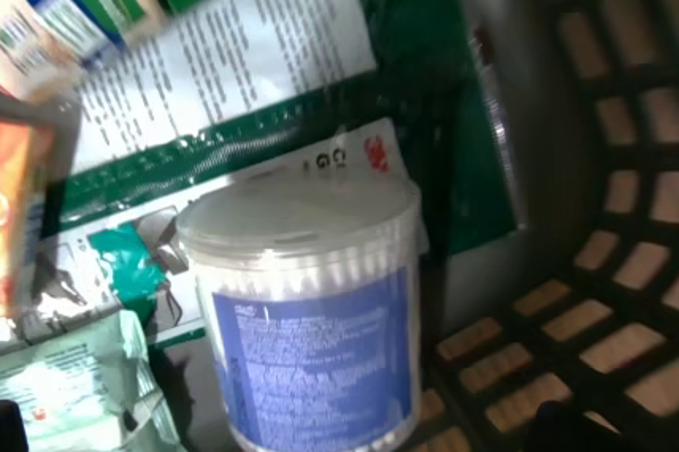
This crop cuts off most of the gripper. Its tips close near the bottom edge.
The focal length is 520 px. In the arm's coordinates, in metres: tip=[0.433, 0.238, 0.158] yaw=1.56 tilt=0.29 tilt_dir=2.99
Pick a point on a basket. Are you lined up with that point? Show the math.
Basket: pixel (617, 319)
Where the gripper would land: (267, 340)
Gap right in the image ≈ 0.119 m
Gap up in the image ≈ -0.003 m
Image right, in the arm's axes = (cos(yaw), sin(yaw)) = (cos(1.56), sin(1.56)) = (0.011, 1.000)
Image up, in the arm's axes = (-sin(yaw), cos(yaw)) = (-1.000, 0.011)
Move = gap right × image right + gap up × image up = 0.119 × (0.011, 1.000) + (-0.003) × (-1.000, 0.011) = (0.004, 0.119) m
Target = tip + move = (0.433, 0.238) + (0.004, 0.119) = (0.437, 0.357) m
Length of the move = √(0.004² + 0.119²) = 0.119 m
Lined up (within 0.02 m)? 0.119 ≥ 0.02, so no
